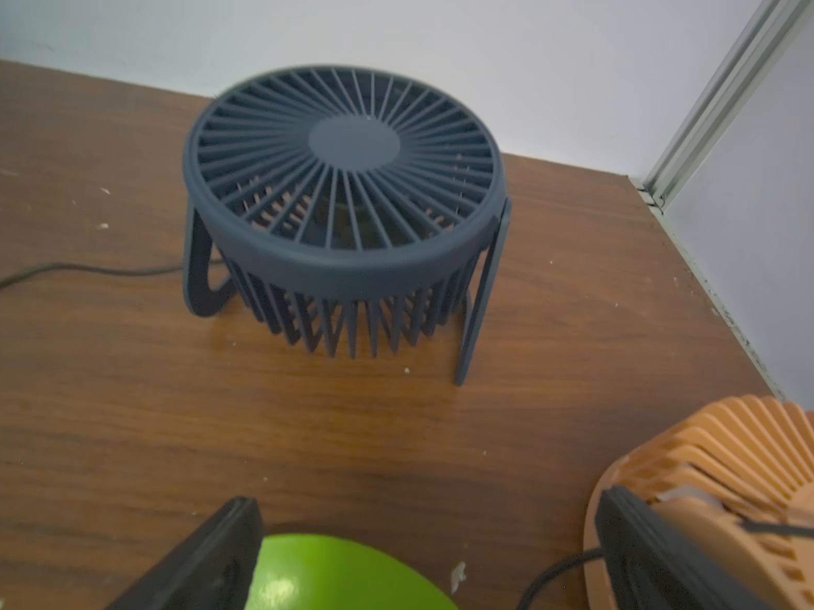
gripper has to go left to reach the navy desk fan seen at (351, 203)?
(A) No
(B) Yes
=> (B)
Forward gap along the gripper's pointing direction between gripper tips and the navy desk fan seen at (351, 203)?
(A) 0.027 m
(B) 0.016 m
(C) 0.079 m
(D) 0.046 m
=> (C)
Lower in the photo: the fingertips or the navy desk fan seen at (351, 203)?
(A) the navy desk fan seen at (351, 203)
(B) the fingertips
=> (B)
